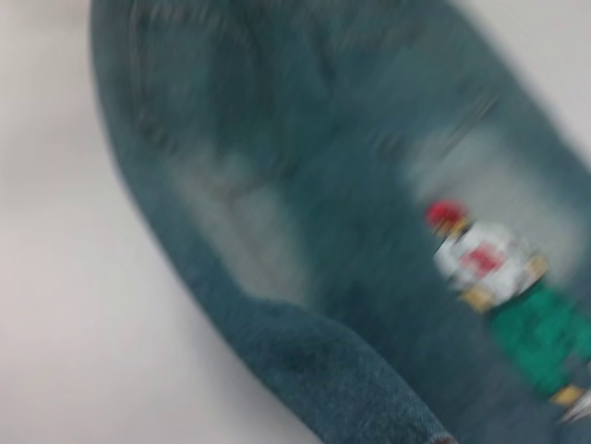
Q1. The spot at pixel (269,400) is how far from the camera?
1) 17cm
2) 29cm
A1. 2

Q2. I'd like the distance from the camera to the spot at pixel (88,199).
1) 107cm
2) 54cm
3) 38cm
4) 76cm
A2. 3

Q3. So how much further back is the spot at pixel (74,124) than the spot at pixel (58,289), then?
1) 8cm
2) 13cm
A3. 1

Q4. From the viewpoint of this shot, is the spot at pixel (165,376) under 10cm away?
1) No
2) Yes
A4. 1

